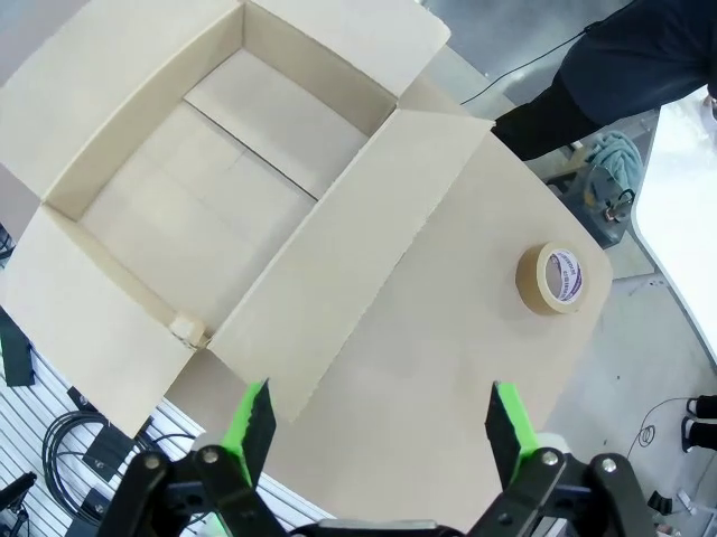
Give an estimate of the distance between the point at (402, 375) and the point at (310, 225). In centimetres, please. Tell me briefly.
That's roughly 23.5 centimetres.
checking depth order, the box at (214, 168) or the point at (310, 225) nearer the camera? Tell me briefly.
The point at (310, 225) is closer.
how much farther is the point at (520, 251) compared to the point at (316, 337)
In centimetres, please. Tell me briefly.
24.8 centimetres more distance.
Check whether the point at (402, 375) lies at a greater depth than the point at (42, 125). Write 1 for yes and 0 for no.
1
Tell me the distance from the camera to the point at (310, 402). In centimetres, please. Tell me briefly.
Approximately 47.6 centimetres.
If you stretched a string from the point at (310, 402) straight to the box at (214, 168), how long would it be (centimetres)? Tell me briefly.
Somewhere around 32.1 centimetres.
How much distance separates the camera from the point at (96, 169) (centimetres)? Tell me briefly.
Around 39.5 centimetres.
